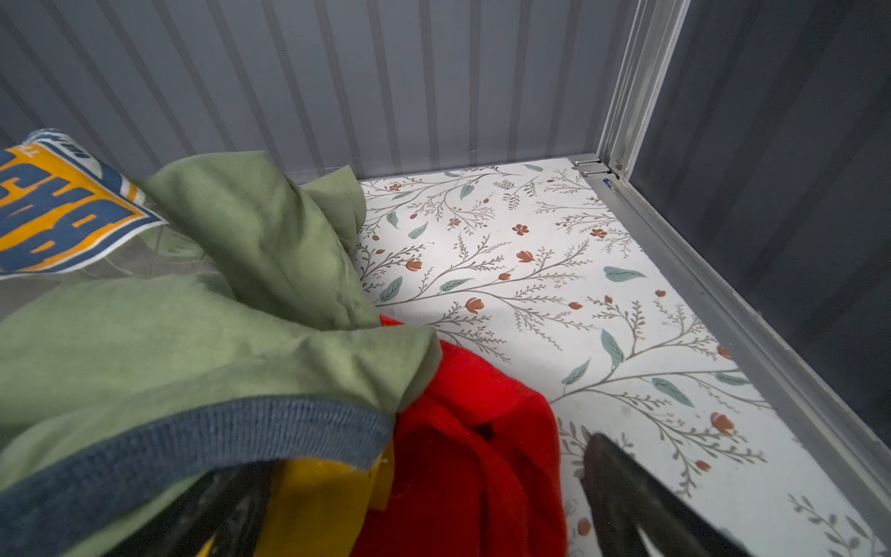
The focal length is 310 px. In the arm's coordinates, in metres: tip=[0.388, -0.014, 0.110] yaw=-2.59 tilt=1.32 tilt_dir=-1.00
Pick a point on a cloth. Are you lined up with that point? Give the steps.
Cloth: pixel (474, 497)
Spot straight below the gripper: (435, 507)
Error right in the image ≈ 0.017 m
Error up in the image ≈ 0.003 m
Image right, in the arm's axes = (cos(yaw), sin(yaw)) = (cos(-2.59), sin(-2.59)) = (-0.852, -0.524)
Image up, in the arm's axes = (-sin(yaw), cos(yaw)) = (0.524, -0.852)
Move = error right × image right + error up × image up = 0.017 × (-0.852, -0.524) + 0.003 × (0.524, -0.852) = (-0.013, -0.011) m
Goal = tip + move = (0.388, -0.014) + (-0.013, -0.011) = (0.375, -0.025) m
Distance to move = √((-0.013)² + (-0.011)²) = 0.017 m
Lined up (within 0.02 m)? 0.017 < 0.02, so yes
